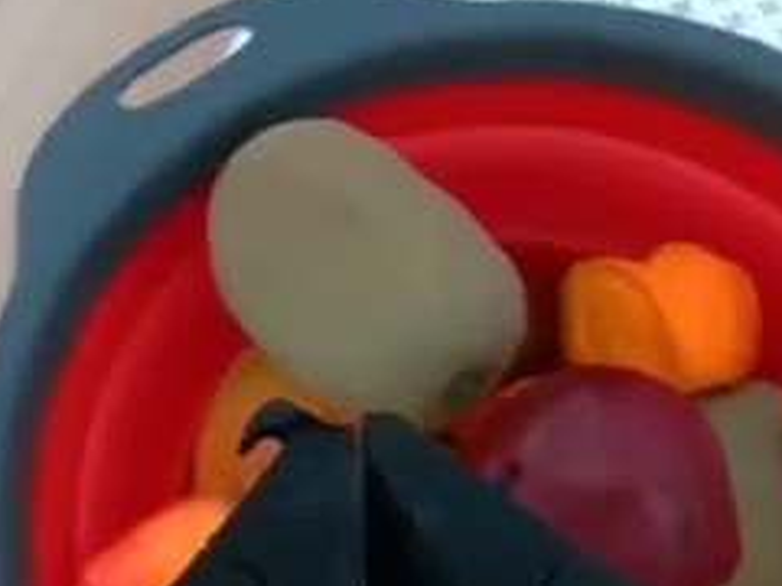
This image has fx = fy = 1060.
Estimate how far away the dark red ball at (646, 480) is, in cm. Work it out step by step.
Actual span: about 4.3 cm
Edge pixels: (523, 388), (742, 552)
Apparent span = sqrt((742 - 523)^2 + (552 - 388)^2) = 274 px
Depth = focal length * actual span / apparent span = 1060 * 4.3 / 274 = 16.6 cm
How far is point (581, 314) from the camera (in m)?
0.220
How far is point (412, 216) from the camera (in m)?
0.189
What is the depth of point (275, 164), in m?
0.207
